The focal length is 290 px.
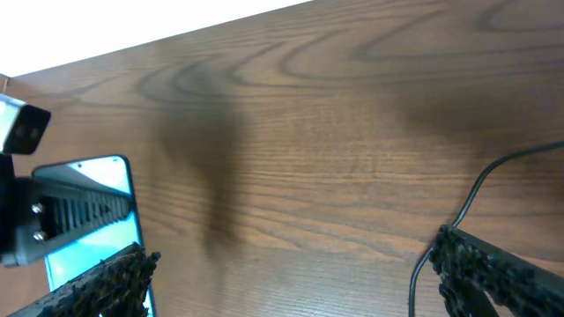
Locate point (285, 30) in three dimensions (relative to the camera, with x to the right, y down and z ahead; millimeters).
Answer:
(8, -188, 422)

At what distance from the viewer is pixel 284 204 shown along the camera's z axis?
346 millimetres

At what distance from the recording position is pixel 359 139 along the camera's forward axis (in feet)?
1.09

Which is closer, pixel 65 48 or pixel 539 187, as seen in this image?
pixel 539 187

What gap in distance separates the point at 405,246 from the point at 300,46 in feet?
0.95

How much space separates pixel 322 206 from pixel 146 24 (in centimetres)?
44.2

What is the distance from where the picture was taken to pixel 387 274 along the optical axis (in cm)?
28.2

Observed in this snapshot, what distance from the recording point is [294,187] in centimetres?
34.6

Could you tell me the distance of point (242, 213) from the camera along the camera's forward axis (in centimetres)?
36.5

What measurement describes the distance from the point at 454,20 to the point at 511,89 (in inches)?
4.09

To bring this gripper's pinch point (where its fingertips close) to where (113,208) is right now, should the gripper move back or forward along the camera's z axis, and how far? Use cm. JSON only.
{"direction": "forward", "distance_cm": 14.3}

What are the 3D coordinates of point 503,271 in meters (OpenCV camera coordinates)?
(0.052, 0.027, 0.066)

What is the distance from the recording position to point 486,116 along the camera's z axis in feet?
0.94

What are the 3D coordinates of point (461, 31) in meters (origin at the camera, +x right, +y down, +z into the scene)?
(0.206, -0.143, 0.321)

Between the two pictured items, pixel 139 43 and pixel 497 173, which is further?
pixel 139 43

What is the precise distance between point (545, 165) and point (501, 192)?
43 mm

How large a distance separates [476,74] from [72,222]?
0.41 m

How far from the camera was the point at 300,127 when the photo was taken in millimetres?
367

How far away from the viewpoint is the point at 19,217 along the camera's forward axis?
210 millimetres

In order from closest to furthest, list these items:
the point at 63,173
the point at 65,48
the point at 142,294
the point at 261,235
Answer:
1. the point at 142,294
2. the point at 63,173
3. the point at 261,235
4. the point at 65,48

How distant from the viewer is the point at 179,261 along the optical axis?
38.3cm

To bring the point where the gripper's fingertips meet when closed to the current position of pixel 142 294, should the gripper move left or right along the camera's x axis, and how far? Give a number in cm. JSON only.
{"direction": "left", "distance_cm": 4.3}

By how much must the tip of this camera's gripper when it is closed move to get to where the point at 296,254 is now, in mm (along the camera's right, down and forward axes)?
(20, 75, 229)

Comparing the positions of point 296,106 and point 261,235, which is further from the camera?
point 296,106

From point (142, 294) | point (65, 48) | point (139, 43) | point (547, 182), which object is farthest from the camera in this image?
point (65, 48)

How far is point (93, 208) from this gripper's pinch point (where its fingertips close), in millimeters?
205

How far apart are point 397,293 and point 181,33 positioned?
0.52m
